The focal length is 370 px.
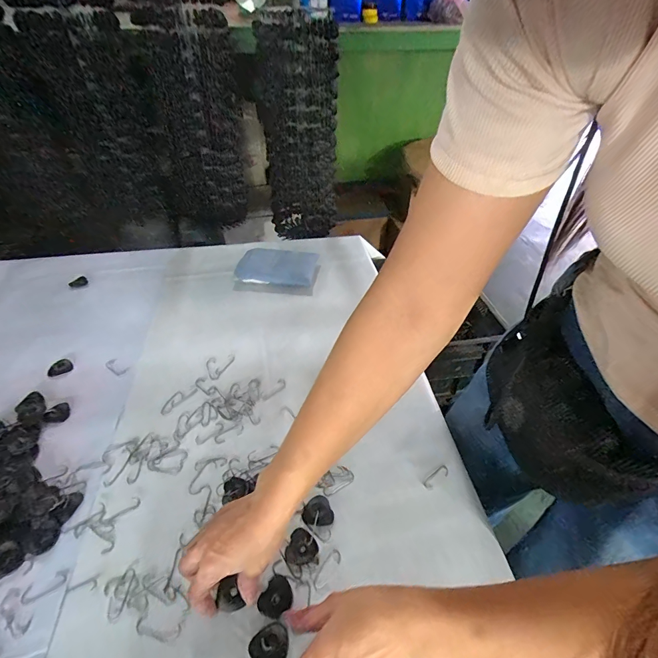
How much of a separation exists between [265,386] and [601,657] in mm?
456

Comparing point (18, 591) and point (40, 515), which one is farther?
point (40, 515)

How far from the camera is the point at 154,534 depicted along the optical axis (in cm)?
42.4

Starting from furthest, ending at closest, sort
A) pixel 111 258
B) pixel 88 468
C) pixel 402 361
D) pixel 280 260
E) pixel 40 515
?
1. pixel 111 258
2. pixel 280 260
3. pixel 88 468
4. pixel 40 515
5. pixel 402 361

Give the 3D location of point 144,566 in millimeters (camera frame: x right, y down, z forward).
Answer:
(-199, 257, 400)

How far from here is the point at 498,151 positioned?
0.675 ft

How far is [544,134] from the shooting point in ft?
0.655

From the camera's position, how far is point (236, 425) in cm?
53.0

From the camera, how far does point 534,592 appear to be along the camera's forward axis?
9.79 inches

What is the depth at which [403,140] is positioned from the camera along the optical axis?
1.700 metres

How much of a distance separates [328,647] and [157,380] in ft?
1.464

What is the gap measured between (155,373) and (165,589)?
314 millimetres

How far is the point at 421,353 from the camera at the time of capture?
1.000 feet

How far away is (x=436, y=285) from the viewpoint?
266 mm

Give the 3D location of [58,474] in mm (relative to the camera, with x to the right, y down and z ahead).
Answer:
(-347, 187, 475)

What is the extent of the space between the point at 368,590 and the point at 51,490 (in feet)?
1.333

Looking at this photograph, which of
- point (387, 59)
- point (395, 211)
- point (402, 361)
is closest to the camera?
point (402, 361)

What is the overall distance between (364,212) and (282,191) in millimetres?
580

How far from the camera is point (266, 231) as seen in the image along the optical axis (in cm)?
183.9

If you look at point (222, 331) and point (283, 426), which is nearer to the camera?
point (283, 426)

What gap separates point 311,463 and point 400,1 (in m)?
1.743

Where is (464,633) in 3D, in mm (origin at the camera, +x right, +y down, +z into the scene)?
(90, 203, 247)

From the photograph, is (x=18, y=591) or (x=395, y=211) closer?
(x=18, y=591)
